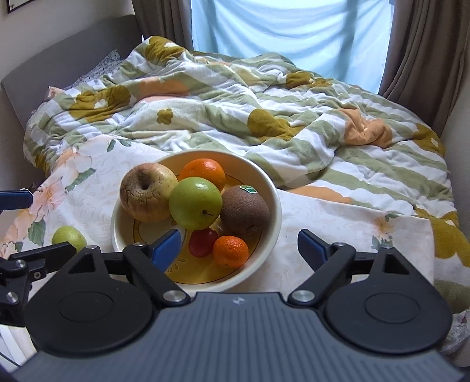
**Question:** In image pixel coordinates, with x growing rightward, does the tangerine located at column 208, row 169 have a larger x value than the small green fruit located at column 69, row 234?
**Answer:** Yes.

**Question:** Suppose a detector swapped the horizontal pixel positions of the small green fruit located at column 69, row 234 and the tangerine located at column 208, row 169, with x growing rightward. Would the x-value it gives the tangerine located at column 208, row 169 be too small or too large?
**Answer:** Too small.

